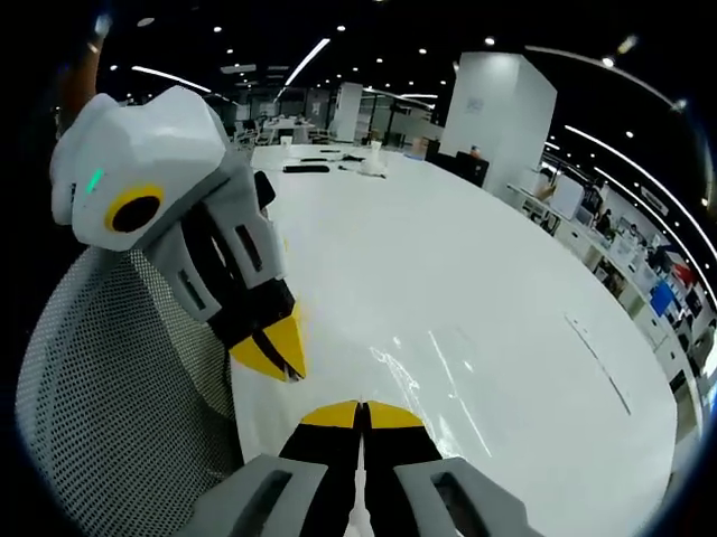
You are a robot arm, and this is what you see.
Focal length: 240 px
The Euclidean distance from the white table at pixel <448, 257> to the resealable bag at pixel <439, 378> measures 27.0cm.
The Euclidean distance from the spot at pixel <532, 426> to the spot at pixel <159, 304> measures 42.7cm.
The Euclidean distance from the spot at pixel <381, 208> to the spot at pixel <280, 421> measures 51.9cm.
